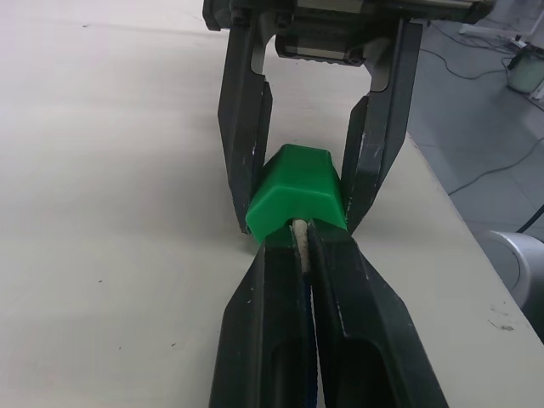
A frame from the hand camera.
- the surface at (286, 219) camera distance: 10 cm.
- proximity winner the surface at (395, 59) vs the surface at (168, 146): The surface at (395, 59).
- lens-to-surface at (52, 314) distance: 9 cm.
- the surface at (132, 332) z distance from camera: 9 cm.
